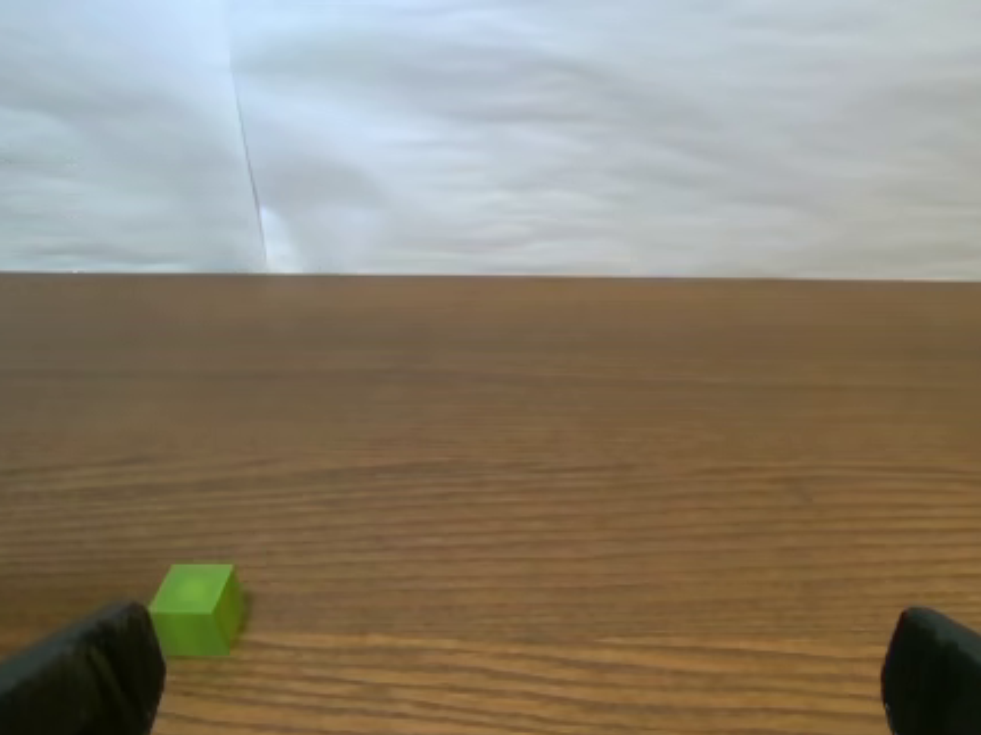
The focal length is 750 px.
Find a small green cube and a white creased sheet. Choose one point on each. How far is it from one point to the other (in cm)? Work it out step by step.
Small green cube: at (194, 606), depth: about 28.9 cm
White creased sheet: at (17, 137), depth: about 58.3 cm
Gap across the image: about 39.9 cm
Depth gap = 58.3 - 28.9 = 29.4 cm
Total distance = sqrt(gap across the image^2 + depth gap^2) = sqrt(39.9^2 + 29.4^2) = 49.6 cm
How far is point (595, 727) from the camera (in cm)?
27.5
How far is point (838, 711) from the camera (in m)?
0.280
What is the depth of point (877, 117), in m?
0.558
